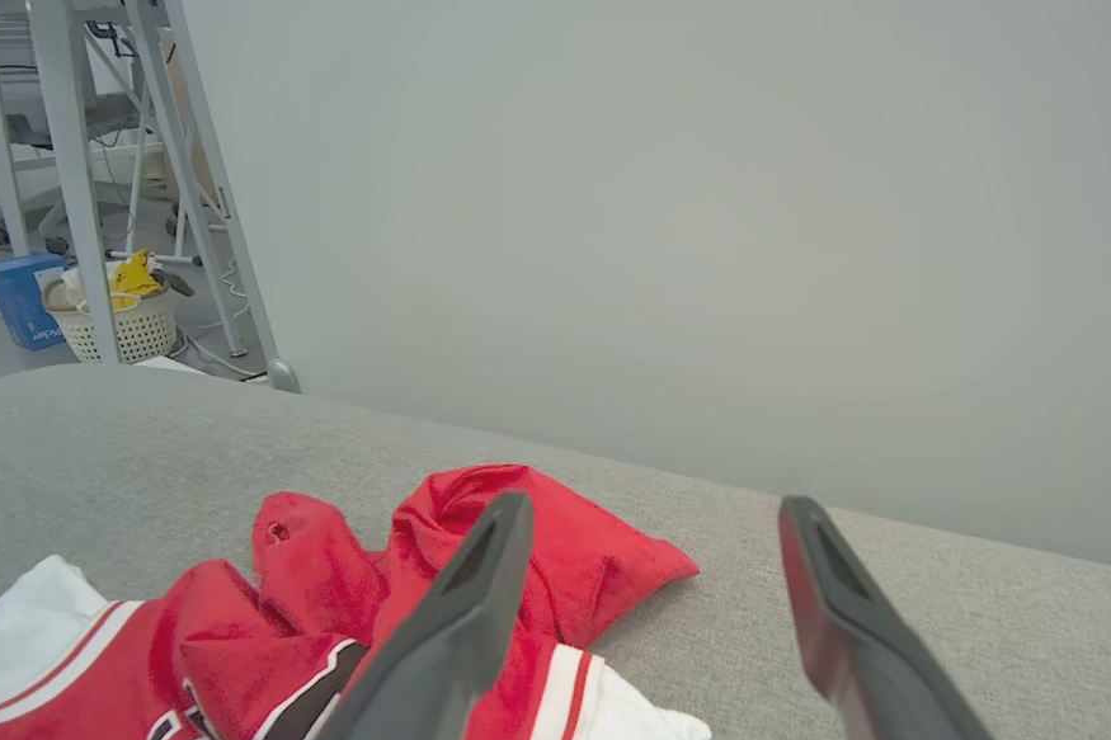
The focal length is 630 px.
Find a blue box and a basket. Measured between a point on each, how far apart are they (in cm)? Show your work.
Blue box: at (17, 277), depth ≈ 139.1 cm
Basket: at (146, 328), depth ≈ 134.5 cm
Difference across the image ≈ 38.4 cm
Depth difference = 139.1 − 134.5 = 4.6 cm
Distance = √(difference across the image² + depth difference²) = √(38.4² + 4.6²) = 38.7 cm
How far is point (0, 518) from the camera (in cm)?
32.8
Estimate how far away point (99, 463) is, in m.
0.38
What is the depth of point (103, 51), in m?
2.02
